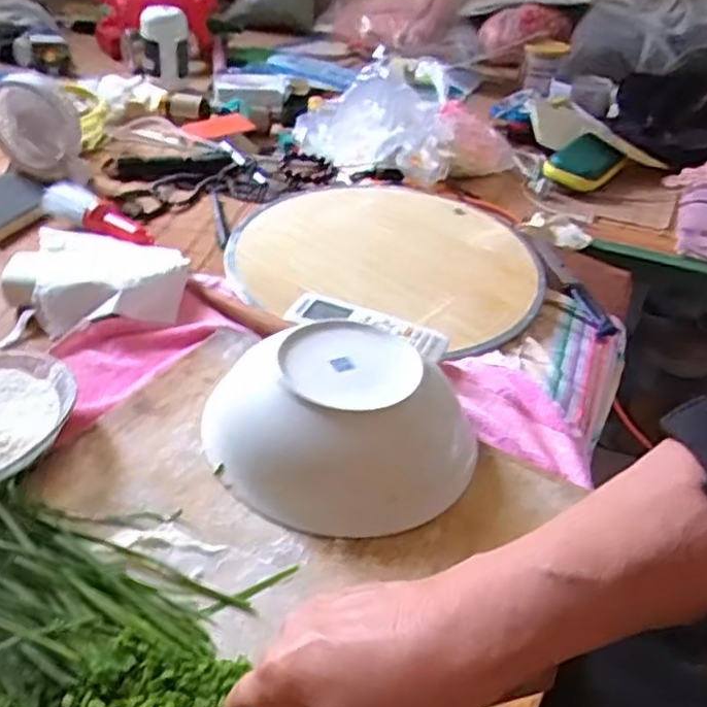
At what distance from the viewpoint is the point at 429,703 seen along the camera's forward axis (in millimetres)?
248

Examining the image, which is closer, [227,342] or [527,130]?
[227,342]

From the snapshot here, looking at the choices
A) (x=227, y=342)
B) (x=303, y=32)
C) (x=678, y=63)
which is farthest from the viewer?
(x=303, y=32)

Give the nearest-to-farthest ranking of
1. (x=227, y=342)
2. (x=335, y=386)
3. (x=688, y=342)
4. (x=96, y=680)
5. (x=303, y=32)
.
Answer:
(x=96, y=680) < (x=335, y=386) < (x=227, y=342) < (x=688, y=342) < (x=303, y=32)

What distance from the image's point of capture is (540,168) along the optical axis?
1.198 metres

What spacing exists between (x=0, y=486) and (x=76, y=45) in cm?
130.9

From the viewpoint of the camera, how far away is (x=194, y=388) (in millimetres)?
580

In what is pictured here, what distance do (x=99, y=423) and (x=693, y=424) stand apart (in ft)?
1.381

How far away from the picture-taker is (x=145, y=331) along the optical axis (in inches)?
25.73

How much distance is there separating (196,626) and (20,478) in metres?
0.163

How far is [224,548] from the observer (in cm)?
45.7

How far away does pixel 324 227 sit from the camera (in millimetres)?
812

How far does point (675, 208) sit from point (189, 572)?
3.273 feet

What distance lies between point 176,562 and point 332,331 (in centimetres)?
20.6

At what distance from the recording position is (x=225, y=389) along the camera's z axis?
546 millimetres

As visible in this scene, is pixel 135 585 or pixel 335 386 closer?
pixel 135 585

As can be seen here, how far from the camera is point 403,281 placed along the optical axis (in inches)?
29.93

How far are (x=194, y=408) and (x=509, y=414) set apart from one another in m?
0.271

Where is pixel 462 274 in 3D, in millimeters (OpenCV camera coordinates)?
(114, -81, 769)

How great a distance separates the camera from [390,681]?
0.815 ft

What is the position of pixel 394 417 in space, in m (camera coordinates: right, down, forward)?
(0.028, 0.046, 0.494)

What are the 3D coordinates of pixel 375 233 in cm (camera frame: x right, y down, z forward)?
(2.4, -13.1, 81.2)

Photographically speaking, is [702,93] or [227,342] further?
[702,93]
